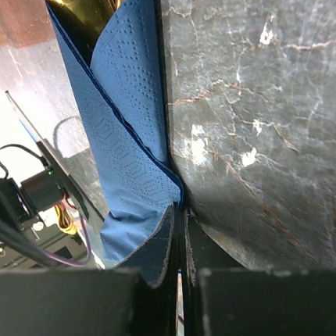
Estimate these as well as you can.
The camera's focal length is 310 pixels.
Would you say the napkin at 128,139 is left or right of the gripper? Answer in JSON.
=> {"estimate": "left"}
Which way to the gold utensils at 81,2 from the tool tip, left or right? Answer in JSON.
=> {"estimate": "left"}
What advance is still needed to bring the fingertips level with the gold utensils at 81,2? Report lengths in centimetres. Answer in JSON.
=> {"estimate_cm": 4.6}
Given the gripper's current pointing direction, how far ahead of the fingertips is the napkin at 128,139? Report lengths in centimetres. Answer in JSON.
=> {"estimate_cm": 1.9}
